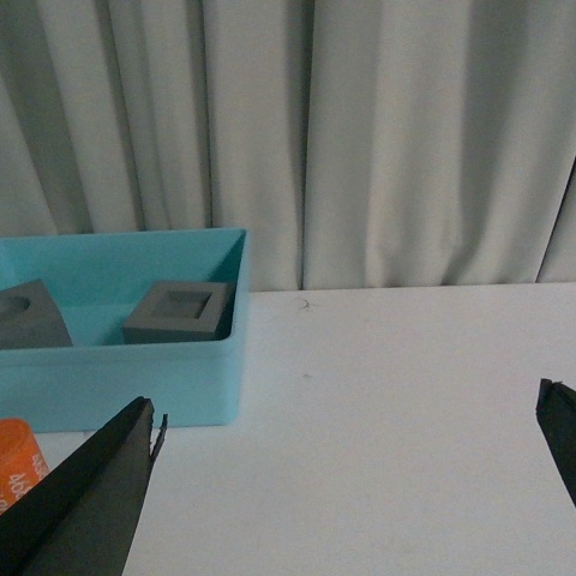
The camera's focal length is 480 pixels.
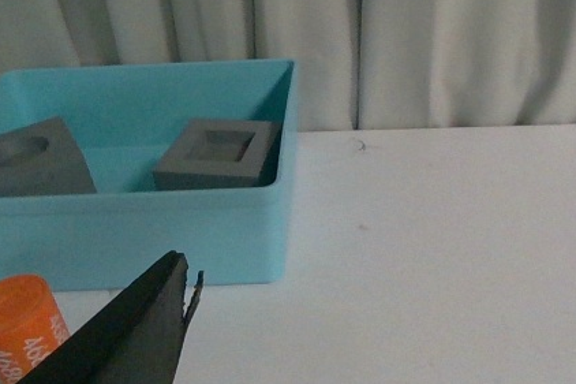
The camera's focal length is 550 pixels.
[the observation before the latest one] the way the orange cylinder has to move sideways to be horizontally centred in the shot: right.
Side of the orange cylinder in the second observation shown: left.
